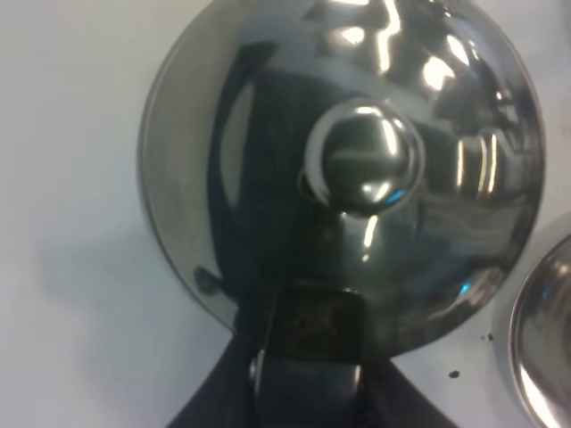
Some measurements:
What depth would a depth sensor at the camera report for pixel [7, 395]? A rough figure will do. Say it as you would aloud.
Eleven inches.

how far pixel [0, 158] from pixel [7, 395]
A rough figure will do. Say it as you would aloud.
Five inches.

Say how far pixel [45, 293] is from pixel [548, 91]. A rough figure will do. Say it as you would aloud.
Ten inches.

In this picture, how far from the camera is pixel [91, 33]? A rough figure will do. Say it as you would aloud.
Ten inches.

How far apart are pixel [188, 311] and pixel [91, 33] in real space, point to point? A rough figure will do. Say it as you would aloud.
Five inches.

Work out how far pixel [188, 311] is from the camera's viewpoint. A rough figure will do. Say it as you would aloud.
Ten inches.

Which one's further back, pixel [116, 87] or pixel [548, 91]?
Pixel [116, 87].

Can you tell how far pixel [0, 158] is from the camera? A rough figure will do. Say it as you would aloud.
Eleven inches.

